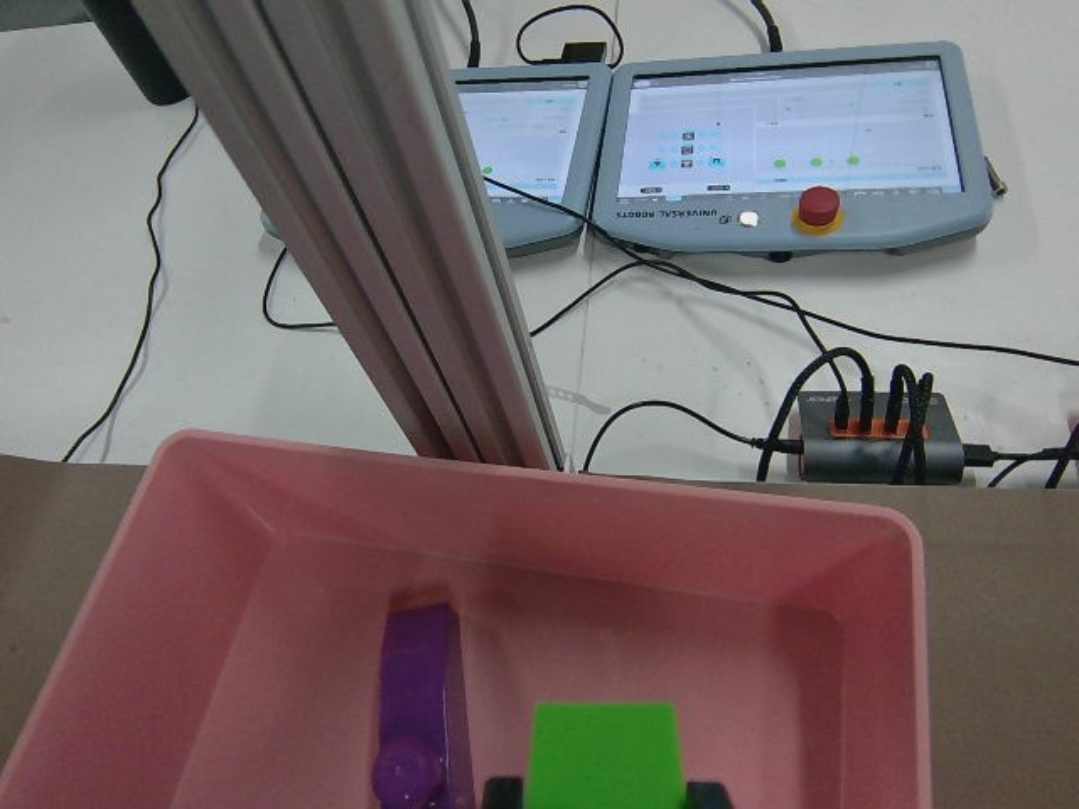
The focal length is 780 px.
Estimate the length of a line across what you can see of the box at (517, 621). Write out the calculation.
True span ~ 32.5 cm
Endpoints: (76, 621), (923, 621)
Apparent span = 923 - 76 = 847 px
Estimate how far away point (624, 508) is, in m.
0.323
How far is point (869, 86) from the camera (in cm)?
66.5
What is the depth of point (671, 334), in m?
0.602
